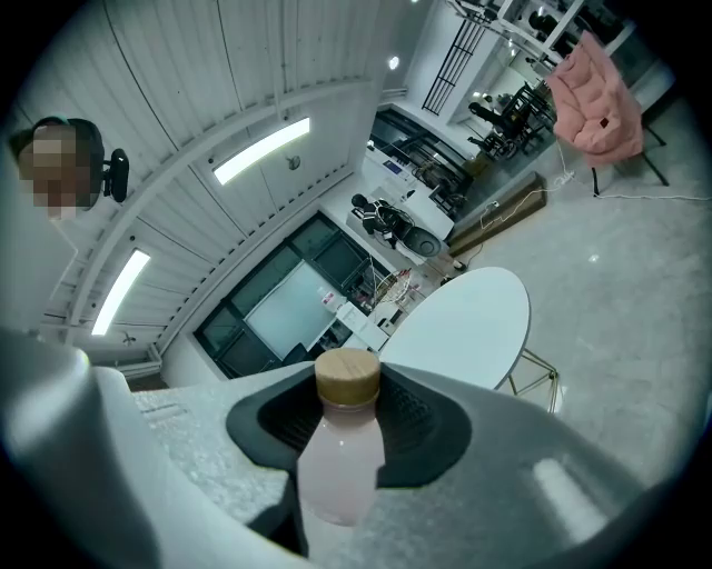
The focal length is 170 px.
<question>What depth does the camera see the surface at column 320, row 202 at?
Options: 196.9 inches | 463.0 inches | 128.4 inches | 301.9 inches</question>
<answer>128.4 inches</answer>
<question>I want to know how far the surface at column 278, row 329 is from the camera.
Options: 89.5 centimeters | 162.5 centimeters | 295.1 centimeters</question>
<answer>295.1 centimeters</answer>
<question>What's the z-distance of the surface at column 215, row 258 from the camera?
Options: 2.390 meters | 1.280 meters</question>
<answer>2.390 meters</answer>
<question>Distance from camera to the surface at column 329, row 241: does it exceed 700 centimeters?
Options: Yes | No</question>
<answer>No</answer>
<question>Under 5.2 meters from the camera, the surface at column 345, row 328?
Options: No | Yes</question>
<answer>Yes</answer>
